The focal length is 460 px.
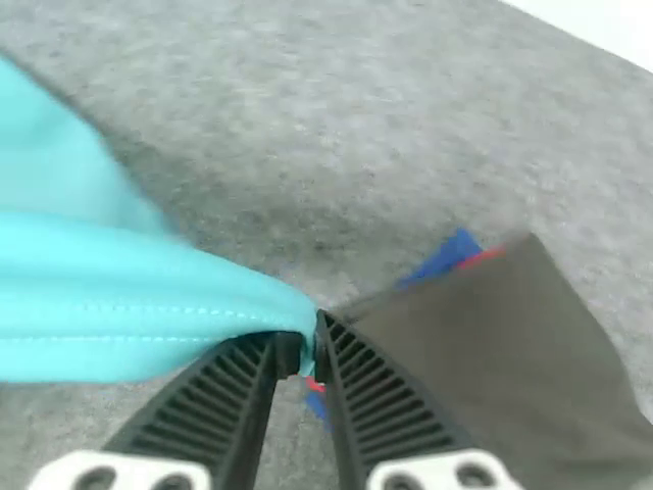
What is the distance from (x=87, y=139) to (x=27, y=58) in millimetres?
75

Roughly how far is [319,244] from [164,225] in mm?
108

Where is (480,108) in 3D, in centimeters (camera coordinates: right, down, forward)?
(12.8, -10.8, 37.9)

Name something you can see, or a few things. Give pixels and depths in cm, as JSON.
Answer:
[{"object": "blue-and-red scrap", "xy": [449, 254], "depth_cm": 33.7}]

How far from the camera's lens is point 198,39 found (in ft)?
1.120

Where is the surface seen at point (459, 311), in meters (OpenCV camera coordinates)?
(0.084, 0.043, 0.283)

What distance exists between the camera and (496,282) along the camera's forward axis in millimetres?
292

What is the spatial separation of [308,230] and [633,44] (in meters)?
0.332

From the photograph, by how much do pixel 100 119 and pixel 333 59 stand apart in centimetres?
17.5

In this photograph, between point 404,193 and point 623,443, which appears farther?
point 404,193

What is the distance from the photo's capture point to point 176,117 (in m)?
0.328

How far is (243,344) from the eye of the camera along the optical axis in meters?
0.116

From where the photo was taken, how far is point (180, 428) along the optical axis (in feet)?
0.279

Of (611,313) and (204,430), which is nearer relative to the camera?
(204,430)

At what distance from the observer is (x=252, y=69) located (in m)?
0.346

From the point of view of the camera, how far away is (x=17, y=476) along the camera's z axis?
0.902ft

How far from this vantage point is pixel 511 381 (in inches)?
10.79
